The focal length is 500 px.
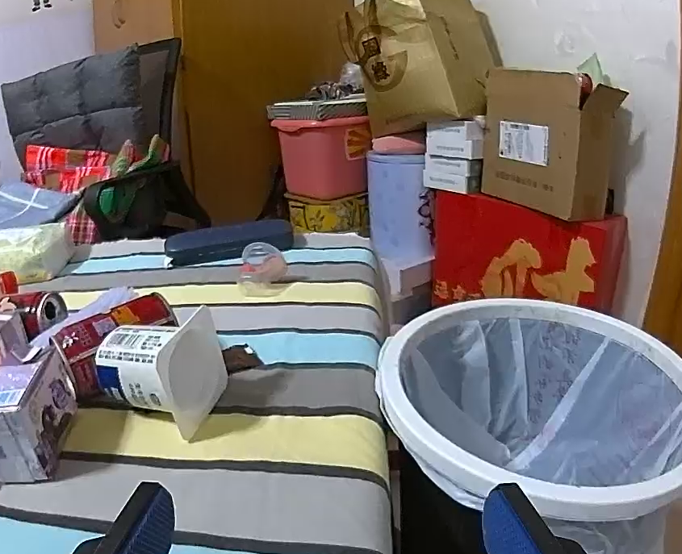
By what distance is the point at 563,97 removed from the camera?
2.518ft

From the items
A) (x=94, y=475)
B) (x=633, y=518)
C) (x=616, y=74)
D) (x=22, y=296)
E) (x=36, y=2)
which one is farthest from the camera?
(x=36, y=2)

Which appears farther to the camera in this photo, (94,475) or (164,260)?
(164,260)

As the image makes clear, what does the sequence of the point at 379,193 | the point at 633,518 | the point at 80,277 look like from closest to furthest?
the point at 633,518
the point at 80,277
the point at 379,193

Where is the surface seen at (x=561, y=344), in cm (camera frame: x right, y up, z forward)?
(19.5, -5.4, 40.6)

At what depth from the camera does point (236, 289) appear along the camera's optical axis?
46.7 centimetres

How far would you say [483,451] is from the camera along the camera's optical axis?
0.43m

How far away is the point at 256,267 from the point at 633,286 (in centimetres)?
84.6

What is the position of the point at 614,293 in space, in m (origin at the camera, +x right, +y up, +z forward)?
(0.592, -0.015, 0.964)

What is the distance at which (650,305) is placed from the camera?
2.887ft

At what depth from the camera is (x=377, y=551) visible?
0.628 ft

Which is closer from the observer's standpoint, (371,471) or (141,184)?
(371,471)

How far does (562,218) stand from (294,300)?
607mm

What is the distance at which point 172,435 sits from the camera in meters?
0.27

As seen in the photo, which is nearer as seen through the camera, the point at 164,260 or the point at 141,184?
the point at 164,260

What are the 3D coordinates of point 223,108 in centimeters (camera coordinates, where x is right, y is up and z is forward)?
(-28.5, 43.2, 117.9)

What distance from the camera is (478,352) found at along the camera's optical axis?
41.2 cm

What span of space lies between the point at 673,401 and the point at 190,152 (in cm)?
112.1

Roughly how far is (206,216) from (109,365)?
90.4cm

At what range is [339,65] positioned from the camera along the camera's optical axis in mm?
1355

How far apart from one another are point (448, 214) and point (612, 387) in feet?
2.38

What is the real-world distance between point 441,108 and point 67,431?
0.89 meters

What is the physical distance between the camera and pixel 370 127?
1.20 m
